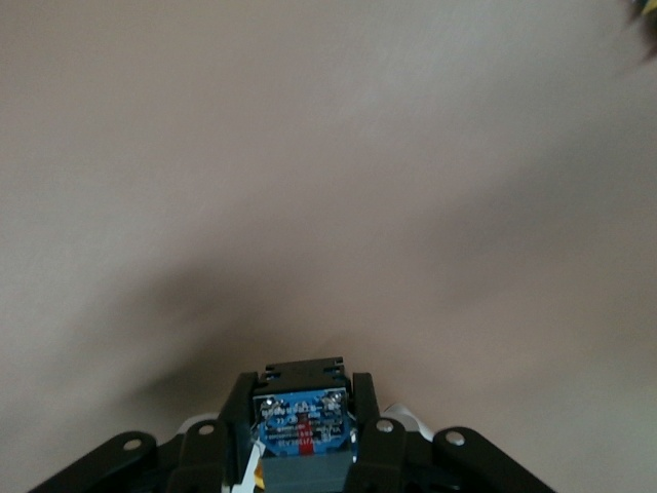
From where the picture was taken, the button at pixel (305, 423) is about 5 inches away.
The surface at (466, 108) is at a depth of 14 inches.
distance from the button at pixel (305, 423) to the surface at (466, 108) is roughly 12 inches
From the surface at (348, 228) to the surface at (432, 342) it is 6 inches.
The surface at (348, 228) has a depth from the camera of 15 inches.
